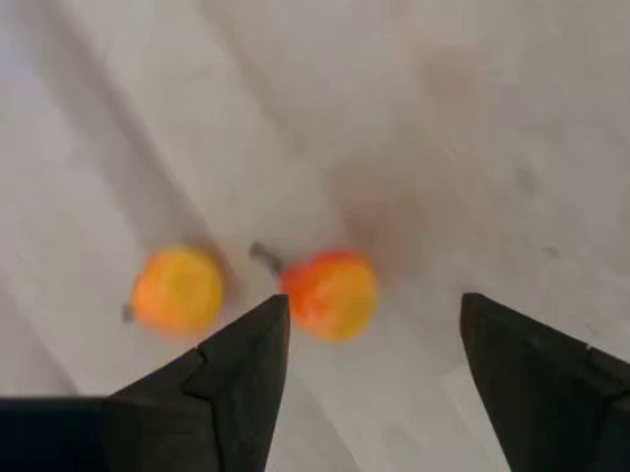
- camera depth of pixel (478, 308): 9.5 centimetres.
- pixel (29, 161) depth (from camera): 17.1 centimetres.
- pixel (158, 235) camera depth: 16.8 centimetres.
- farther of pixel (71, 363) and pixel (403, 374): Pixel (71, 363).
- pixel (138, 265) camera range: 17.2 centimetres.
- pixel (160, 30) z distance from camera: 15.2 centimetres.
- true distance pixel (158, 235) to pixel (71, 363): 7.4 centimetres.
